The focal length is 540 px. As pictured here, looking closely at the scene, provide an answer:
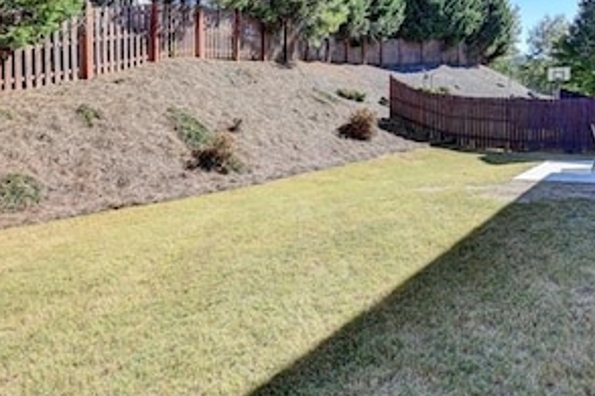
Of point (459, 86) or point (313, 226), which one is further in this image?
point (459, 86)

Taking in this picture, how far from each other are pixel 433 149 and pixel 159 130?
7312mm

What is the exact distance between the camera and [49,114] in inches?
370

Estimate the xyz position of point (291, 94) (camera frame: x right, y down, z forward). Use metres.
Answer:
(-0.14, -3.04, 15.36)

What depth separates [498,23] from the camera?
34.3 meters

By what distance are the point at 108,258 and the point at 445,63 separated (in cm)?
3078

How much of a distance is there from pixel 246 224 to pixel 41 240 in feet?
7.04

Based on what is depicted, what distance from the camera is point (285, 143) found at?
12.0m

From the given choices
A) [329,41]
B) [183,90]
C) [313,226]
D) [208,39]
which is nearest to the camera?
[313,226]

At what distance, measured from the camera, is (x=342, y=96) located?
56.0ft

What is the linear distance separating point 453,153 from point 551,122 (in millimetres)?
3063

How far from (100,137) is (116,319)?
20.5 feet

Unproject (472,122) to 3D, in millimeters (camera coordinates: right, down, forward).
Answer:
(5017, -2201, 15095)

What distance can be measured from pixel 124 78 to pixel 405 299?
9.88 m

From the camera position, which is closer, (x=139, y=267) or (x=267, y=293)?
(x=267, y=293)

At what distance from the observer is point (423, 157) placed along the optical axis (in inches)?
493

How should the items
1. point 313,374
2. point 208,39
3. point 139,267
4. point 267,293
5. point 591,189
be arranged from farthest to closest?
point 208,39, point 591,189, point 139,267, point 267,293, point 313,374

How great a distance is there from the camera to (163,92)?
11948 millimetres

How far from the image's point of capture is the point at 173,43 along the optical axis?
14.8 m

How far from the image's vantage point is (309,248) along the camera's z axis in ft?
17.3

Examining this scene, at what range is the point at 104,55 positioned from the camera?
472 inches

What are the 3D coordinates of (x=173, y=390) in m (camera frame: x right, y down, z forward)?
(-0.60, 0.92, 2.92)

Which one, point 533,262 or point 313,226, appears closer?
point 533,262
